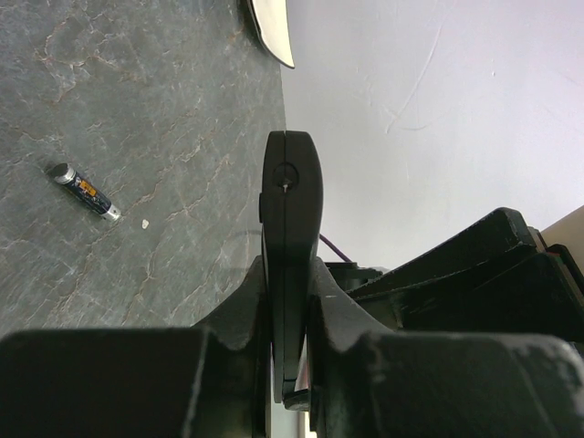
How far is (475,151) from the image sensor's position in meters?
0.670

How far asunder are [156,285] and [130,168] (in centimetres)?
8.3

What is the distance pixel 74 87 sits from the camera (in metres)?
0.184

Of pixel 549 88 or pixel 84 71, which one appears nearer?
pixel 84 71

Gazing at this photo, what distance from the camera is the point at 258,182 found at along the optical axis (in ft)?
1.613

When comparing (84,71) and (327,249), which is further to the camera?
(327,249)

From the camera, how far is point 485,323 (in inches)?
6.48

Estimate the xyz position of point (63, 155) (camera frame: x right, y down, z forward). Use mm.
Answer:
(-117, -32, 177)

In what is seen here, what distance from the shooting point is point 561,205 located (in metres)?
0.683

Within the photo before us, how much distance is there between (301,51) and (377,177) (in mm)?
278

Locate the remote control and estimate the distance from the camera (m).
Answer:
[292, 210], 0.079 m

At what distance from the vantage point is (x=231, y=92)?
0.397 meters

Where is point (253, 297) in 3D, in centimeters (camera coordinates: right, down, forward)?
(-1.2, 2.1, 9.9)

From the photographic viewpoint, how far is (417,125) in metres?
0.668

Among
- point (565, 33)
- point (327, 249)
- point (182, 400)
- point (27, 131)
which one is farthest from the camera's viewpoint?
point (327, 249)

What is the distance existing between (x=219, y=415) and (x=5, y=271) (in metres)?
0.148

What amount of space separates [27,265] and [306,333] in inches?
5.25

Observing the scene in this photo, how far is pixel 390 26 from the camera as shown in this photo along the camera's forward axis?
60.8 cm
